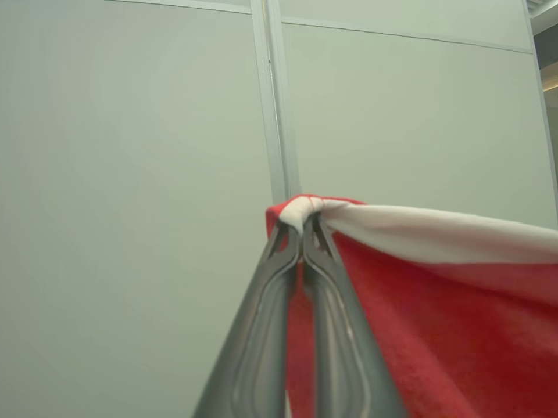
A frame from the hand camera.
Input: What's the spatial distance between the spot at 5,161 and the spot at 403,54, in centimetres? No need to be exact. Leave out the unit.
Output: 96
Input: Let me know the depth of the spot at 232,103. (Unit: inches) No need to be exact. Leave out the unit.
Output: 25
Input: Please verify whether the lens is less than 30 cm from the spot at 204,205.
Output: No.
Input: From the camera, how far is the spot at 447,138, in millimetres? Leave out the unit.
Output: 816
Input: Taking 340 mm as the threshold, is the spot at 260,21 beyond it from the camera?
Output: Yes.
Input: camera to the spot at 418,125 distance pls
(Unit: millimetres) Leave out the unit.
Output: 788
